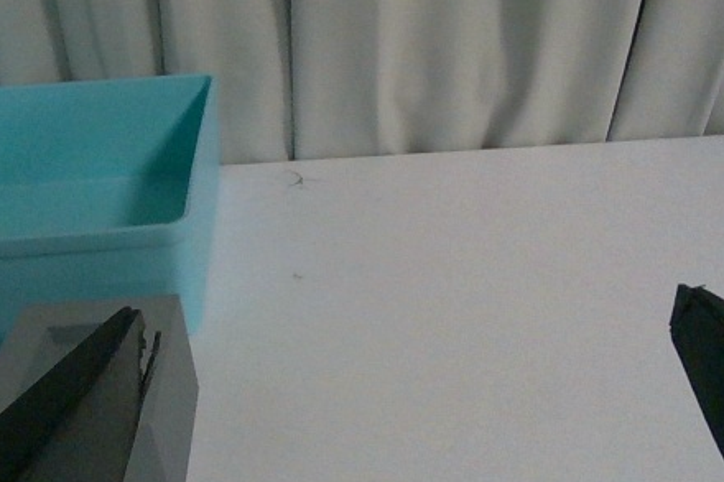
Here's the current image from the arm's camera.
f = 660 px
- Which way should the gripper move sideways to get away from the rectangular-recess cube at 173,421, left or right?
- right
- If the gripper were moved 110 mm forward, would its fingertips pass beyond the rectangular-recess cube at 173,421?
- nope
